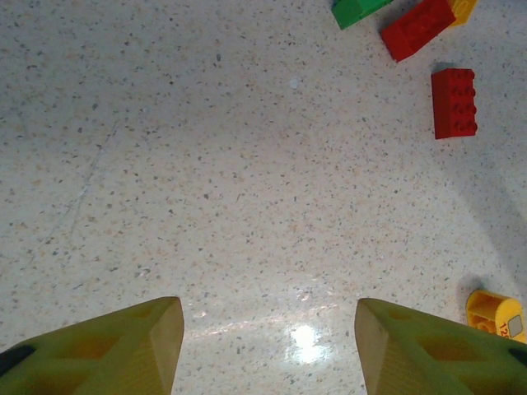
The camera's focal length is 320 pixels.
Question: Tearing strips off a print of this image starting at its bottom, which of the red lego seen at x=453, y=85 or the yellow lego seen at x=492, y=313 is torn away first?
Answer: the yellow lego

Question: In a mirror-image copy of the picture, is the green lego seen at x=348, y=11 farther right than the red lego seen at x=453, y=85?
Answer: yes

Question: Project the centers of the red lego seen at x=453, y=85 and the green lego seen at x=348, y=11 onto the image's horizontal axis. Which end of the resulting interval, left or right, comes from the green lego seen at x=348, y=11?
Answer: left

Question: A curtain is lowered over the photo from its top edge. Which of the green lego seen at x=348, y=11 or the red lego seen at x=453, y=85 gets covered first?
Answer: the green lego

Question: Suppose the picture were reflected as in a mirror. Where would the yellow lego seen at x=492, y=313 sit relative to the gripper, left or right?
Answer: left

